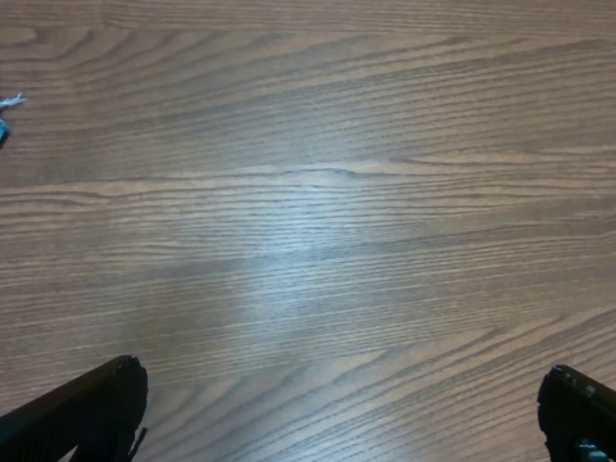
Measure how far the surface at [34, 286] and the surface at [599, 243] are from each other. Measure in cm. Just the number.
49.7
What is the distance between the surface at [149, 381] and the surface at [240, 211], measured point to point, in cm? Just the number.
14.3
Give the depth of the surface at [240, 211] relative to the camera. Measure in cm. Just the number.
34.1
From where this photo was taken, how far away is the surface at [599, 243], in cm? Just the number.
39.6
distance from camera to the surface at [149, 381], in cm? Just the number.
31.5
Please tell me the depth of the surface at [372, 87] as seen from the camera. Measure in cm. Just the number.
37.4
distance from camera to the surface at [267, 96], in cm? Just the number.
35.7
Judging from the image, how far is the surface at [372, 87] from the surface at [401, 231], in cm? Just the number.
13.3
